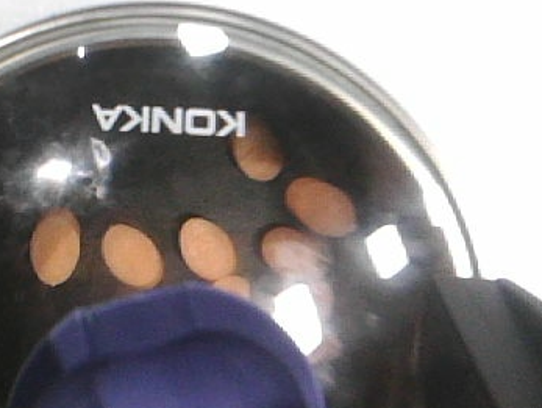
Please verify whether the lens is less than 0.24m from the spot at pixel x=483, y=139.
no

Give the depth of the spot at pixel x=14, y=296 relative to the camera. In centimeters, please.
27.1cm or so.

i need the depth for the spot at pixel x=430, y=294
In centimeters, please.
Around 11.0cm.

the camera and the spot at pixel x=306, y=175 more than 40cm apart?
no

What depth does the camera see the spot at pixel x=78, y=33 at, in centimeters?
I'd say 18.7cm.

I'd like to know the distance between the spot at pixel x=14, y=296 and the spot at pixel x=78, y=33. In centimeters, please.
The distance is about 12.1cm.

